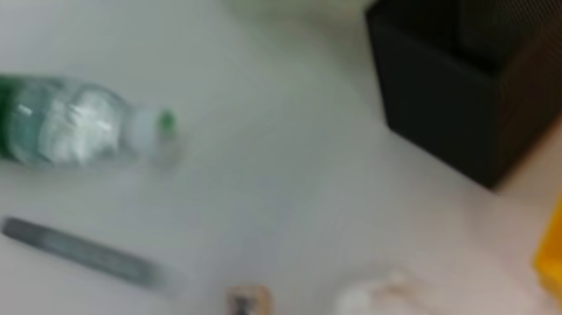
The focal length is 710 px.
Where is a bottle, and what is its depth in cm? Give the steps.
Position in the image: (39, 123)
Opposite edges: (44, 167), (50, 77)
Apparent span = sqrt((50 - 44)**2 + (167 - 77)**2) = 90 px
Real span ~ 5.7 cm
Depth = focal length * real span / apparent span = 710 * 5.7 / 90 = 45.0 cm
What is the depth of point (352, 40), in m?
0.46
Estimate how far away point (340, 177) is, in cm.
40.2
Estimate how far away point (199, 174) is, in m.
0.43
